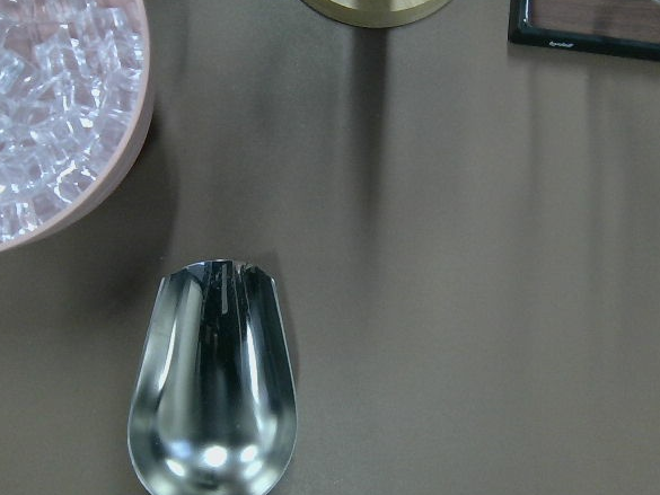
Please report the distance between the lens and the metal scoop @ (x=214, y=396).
12.2in
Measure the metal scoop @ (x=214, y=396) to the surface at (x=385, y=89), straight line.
9.0in
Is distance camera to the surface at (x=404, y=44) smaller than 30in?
Yes
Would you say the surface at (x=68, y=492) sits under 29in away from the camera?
Yes
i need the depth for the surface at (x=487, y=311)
13.8in
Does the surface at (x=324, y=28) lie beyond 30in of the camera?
No
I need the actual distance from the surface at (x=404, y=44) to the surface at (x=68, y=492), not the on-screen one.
14.5in
